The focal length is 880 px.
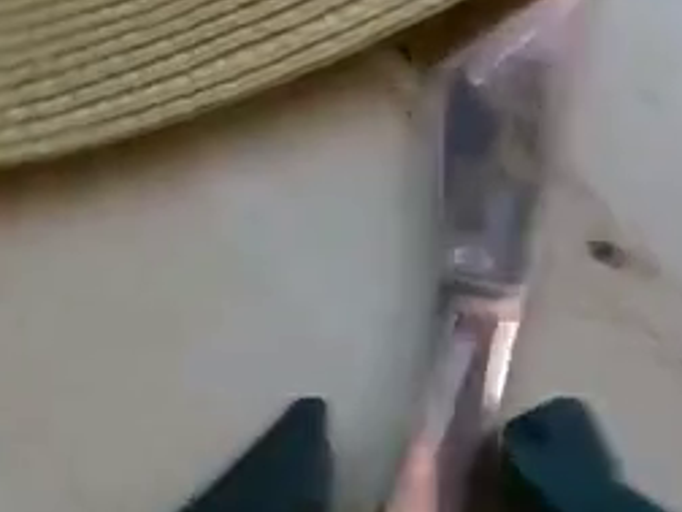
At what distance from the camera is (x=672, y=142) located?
0.350ft

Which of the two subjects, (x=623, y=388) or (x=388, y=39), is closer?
(x=623, y=388)

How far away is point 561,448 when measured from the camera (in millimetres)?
91

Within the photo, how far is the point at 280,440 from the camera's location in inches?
3.67

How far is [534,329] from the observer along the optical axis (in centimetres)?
9.5

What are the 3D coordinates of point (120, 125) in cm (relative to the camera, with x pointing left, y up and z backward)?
(2.7, 1.5, -10.7)

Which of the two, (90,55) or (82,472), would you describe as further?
(90,55)

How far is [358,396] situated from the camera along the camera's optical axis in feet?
0.303

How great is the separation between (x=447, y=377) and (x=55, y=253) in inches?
1.90

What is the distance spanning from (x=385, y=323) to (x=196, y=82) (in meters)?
0.038

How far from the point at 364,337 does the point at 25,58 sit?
0.058 meters

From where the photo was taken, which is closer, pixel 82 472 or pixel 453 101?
pixel 82 472

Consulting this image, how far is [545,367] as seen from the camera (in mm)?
93

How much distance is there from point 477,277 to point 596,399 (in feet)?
0.060

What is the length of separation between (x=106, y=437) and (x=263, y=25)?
0.054 m

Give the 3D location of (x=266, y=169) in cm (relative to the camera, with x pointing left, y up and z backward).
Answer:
(0.9, 1.0, -10.8)

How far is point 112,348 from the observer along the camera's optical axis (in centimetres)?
9.6

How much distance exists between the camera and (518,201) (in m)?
0.103

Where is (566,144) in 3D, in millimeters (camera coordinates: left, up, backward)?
(-27, 13, -107)

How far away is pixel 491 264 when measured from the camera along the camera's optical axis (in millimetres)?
99
